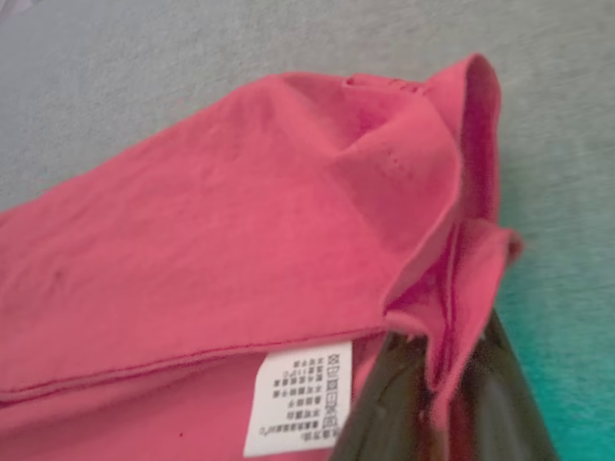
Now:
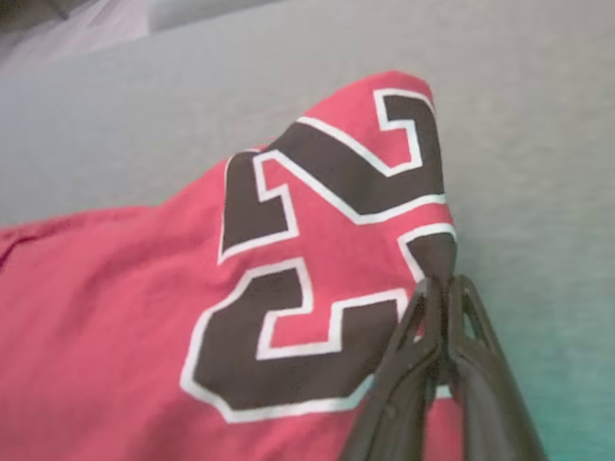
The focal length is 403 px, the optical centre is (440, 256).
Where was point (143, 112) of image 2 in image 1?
[12, 88]
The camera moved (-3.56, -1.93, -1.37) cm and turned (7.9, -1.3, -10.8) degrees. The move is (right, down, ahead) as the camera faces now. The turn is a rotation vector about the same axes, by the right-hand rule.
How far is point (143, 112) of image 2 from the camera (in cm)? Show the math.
Match in image 1: (12, 88)
Lens distortion: too large to triangulate
Estimated depth ≈ 26.9 cm
